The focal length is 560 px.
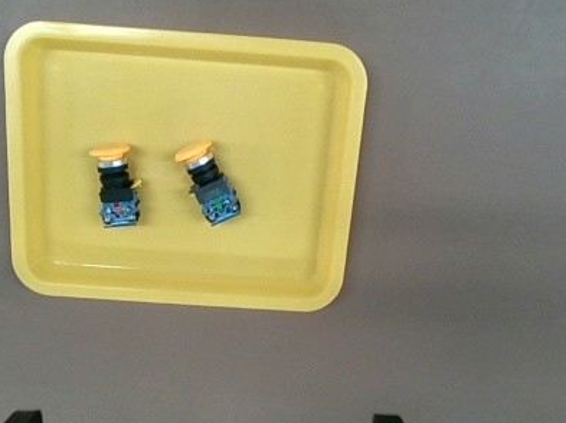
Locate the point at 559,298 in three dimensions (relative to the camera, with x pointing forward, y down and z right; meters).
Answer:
(0.621, 0.096, 0.301)

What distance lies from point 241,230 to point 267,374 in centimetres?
17.0

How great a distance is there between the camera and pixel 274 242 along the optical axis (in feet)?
1.923

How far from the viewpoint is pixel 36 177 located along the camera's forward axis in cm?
54.2

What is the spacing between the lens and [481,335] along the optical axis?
0.625 m

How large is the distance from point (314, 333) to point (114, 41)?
362 millimetres

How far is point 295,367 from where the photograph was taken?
62.1 centimetres

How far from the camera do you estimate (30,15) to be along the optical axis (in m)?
0.514

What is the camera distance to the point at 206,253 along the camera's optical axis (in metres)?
0.584

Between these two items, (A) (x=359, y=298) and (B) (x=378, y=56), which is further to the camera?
(A) (x=359, y=298)

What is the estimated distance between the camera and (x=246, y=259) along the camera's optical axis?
0.588 metres

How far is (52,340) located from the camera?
0.594 m

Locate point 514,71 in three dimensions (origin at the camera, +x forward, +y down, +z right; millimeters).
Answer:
(558, -137, 225)

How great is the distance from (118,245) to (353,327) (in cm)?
26.8

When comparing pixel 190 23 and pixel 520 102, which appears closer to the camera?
pixel 190 23

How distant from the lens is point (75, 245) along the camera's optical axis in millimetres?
571

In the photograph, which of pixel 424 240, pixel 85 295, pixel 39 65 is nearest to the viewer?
pixel 39 65

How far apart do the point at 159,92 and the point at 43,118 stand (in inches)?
4.60

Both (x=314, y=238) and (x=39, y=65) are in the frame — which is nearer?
(x=39, y=65)

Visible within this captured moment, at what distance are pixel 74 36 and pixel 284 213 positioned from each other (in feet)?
0.865

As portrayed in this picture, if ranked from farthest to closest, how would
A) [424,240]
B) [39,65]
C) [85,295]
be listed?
[424,240], [85,295], [39,65]

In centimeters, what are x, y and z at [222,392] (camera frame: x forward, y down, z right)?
(62.2, 20.5, -6.9)

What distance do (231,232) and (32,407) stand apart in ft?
1.013
